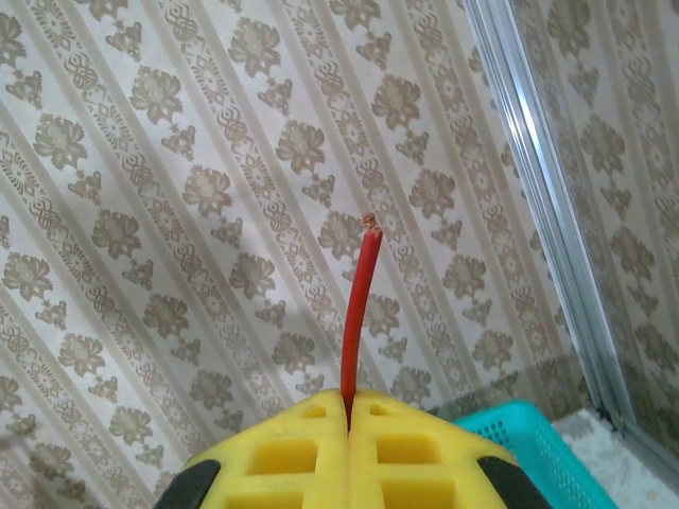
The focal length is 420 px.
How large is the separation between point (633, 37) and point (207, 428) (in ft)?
2.363

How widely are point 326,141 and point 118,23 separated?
11.51 inches

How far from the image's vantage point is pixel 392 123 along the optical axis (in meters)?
0.558

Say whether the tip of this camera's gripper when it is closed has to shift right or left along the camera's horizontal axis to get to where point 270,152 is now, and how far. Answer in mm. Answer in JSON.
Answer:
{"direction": "left", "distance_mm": 99}

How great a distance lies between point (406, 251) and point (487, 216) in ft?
0.417

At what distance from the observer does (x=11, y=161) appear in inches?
21.05

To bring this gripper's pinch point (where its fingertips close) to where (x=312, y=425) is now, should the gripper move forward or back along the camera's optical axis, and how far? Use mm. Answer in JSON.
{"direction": "back", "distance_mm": 20}

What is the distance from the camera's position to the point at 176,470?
66.5cm

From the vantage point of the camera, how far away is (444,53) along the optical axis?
1.774 feet

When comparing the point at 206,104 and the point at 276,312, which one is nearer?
the point at 206,104

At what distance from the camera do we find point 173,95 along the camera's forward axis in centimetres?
53.1

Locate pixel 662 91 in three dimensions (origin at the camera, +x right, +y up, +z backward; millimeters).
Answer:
(273, 139, -350)

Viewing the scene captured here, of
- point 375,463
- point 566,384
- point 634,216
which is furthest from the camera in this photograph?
point 566,384

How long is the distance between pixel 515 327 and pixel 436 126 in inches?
13.05

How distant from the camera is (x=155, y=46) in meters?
0.515

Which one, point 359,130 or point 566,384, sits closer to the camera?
point 359,130

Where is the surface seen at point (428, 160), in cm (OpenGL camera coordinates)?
(11.8, 13.0, -57.4)

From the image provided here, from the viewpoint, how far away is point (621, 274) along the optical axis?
52.1 cm

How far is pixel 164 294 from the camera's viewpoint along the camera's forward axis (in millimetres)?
593

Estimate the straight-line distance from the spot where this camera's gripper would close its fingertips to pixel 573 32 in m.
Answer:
0.477

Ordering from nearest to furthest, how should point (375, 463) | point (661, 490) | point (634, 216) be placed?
point (375, 463) → point (634, 216) → point (661, 490)

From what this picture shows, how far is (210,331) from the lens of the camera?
0.612m

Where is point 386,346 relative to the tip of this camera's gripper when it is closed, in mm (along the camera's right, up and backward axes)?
(67, -106, -545)

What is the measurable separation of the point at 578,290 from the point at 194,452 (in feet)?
2.118

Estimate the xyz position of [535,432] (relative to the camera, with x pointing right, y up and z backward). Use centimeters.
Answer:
(26.4, -24.4, -56.2)

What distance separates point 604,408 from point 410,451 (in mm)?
753

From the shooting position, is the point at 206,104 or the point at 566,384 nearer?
the point at 206,104
